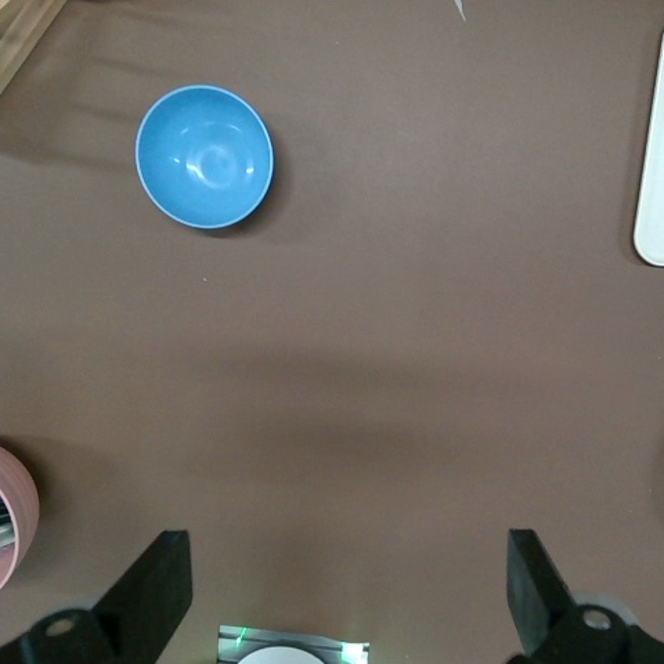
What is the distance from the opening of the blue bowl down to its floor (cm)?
3.9
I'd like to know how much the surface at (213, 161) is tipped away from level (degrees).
7
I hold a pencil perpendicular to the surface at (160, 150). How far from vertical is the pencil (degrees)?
46
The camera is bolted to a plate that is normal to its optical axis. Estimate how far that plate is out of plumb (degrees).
79
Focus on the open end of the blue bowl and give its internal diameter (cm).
12.3
